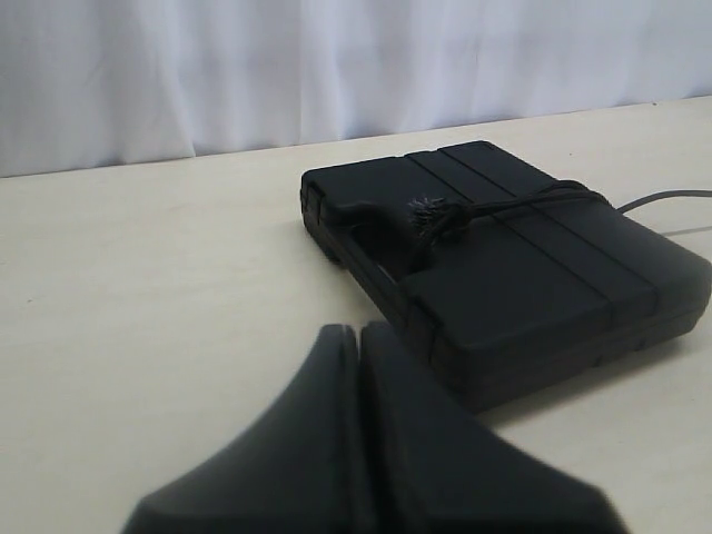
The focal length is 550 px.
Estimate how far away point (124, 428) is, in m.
0.330
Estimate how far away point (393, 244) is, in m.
0.427
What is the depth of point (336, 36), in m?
0.628
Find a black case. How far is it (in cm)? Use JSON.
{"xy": [550, 289], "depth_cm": 34.8}
